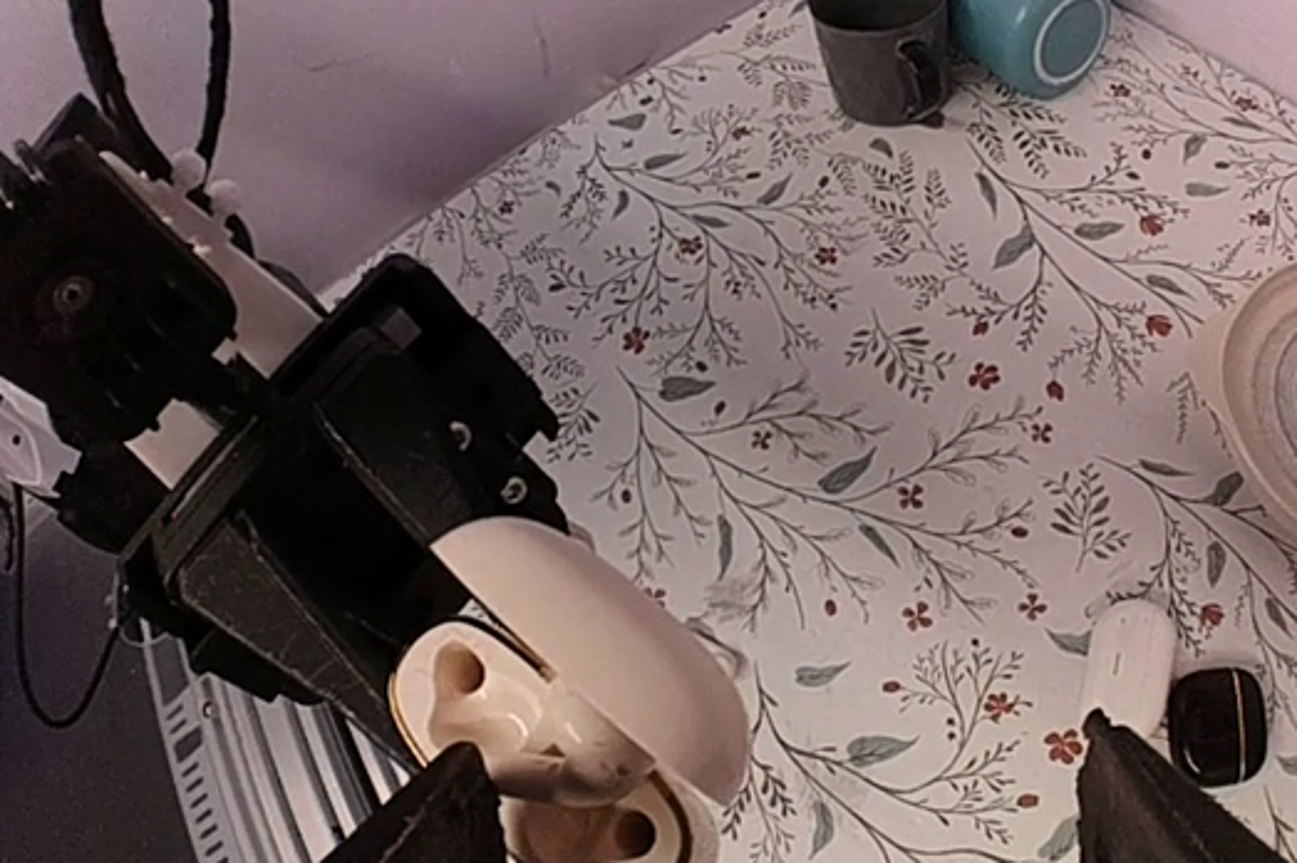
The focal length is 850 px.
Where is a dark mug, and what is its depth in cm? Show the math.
Position in the image: (876, 78)
Edges: (819, 42), (948, 42)
Apparent span = 948 - 819 = 129 px
Physical span ≈ 8.3 cm
Distance from the camera = focal length * physical span / apparent span = 850 * 8.3 / 129 = 54.7 cm
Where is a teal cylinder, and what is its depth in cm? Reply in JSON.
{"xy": [1030, 11], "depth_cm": 48.5}
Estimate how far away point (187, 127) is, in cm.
51.5
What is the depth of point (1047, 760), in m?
0.332
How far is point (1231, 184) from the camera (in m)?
0.481
